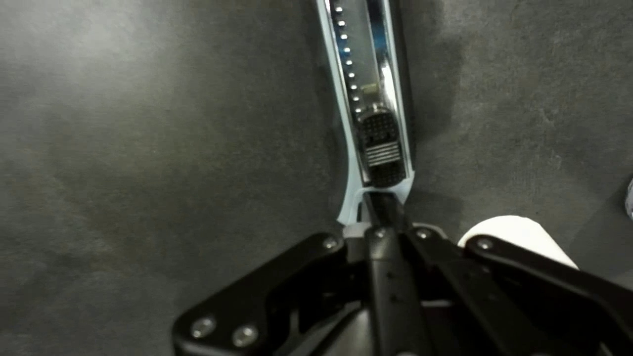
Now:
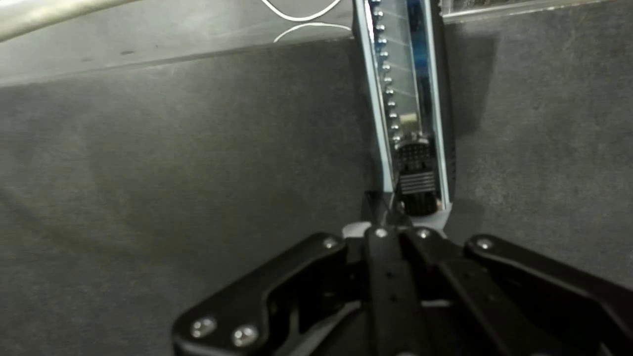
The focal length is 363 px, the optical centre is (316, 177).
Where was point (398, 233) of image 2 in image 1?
on the gripper
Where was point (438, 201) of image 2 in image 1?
moved
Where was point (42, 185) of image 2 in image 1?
out of view
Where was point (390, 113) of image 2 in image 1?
moved
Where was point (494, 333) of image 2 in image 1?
on the gripper
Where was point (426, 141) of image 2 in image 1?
moved
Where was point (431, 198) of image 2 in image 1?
moved
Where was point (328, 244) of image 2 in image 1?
on the gripper
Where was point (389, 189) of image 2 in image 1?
moved
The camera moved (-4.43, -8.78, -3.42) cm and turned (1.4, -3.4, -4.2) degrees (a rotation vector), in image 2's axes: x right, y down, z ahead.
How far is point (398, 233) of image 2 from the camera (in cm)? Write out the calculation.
Match in image 1: it moves with the camera, so can't triangulate
Estimated depth ≈ 13.0 cm
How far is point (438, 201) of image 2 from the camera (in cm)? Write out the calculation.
Match in image 1: it moved, so can't triangulate
Estimated depth ≈ 15.7 cm
